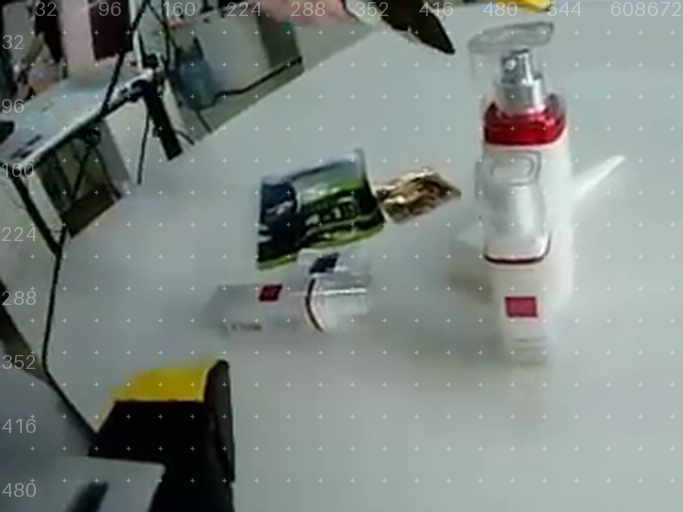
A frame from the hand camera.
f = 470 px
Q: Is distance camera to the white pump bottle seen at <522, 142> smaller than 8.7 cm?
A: No.
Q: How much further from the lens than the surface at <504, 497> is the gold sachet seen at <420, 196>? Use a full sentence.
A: Along the optical axis, the gold sachet seen at <420, 196> is offset behind the surface at <504, 497> by 21.5 cm.
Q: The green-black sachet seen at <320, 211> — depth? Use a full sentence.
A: The camera is separated from the green-black sachet seen at <320, 211> by 43.2 cm.
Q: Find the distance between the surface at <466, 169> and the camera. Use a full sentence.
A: The distance from the camera to the surface at <466, 169> is 41.3 cm.
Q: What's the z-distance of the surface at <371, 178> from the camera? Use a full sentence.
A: The surface at <371, 178> appears at a camera distance of 45.5 cm.
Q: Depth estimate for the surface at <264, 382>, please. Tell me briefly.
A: The depth of the surface at <264, 382> is 29.4 cm.
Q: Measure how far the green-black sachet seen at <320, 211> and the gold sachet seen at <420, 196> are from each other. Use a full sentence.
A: The distance separating the green-black sachet seen at <320, 211> and the gold sachet seen at <420, 196> is roughly 9.4 cm.
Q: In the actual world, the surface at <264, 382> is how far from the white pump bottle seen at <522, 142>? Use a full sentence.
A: The direct distance between the surface at <264, 382> and the white pump bottle seen at <522, 142> works out to 21.3 cm.
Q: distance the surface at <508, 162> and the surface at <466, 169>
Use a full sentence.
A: From the surface at <508, 162> to the surface at <466, 169> it is 23.9 cm.
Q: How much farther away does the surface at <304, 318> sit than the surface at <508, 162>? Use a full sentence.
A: Measured from the camera, the surface at <304, 318> sits behind the surface at <508, 162> by 12.2 cm.
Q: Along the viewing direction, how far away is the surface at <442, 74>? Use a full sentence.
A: The range from the camera to the surface at <442, 74> is 64.4 cm.
